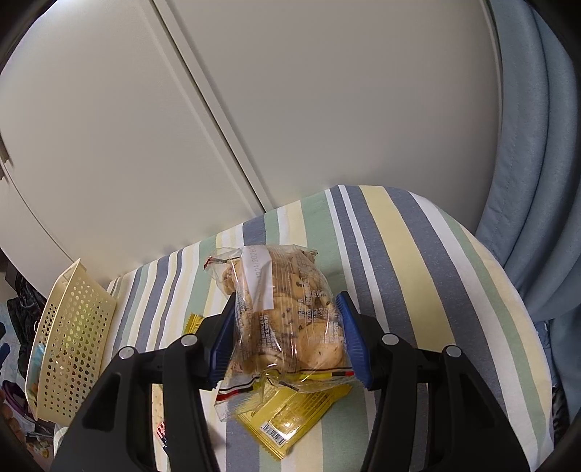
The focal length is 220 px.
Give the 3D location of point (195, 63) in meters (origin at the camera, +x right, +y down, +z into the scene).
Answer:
(-0.094, -0.177, 0.159)

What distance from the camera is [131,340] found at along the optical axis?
234mm

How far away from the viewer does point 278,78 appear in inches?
7.24

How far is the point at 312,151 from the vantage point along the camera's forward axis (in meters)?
0.24

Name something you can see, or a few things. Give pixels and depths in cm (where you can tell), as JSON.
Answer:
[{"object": "striped cloth", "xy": [417, 272], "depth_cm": 17.1}, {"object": "basket", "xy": [72, 327]}, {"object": "red-printed packet", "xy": [161, 432]}, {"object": "yellow packet", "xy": [290, 418], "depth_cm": 11.9}]

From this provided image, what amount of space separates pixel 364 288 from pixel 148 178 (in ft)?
0.91

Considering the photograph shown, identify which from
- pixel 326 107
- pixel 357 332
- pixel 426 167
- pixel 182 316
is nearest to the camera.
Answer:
pixel 357 332

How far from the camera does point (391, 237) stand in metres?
0.21

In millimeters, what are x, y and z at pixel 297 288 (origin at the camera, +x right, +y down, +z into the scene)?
(4, 21, 96)

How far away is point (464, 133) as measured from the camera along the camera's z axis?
223 millimetres

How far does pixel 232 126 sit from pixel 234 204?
0.339 ft

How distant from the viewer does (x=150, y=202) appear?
262 millimetres

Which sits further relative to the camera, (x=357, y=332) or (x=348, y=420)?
(x=348, y=420)

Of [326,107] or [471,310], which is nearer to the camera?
[471,310]

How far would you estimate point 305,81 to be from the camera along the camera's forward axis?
0.19 metres

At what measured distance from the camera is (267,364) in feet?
0.27

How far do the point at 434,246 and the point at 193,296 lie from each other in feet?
0.88

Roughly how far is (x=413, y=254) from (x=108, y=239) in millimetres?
436
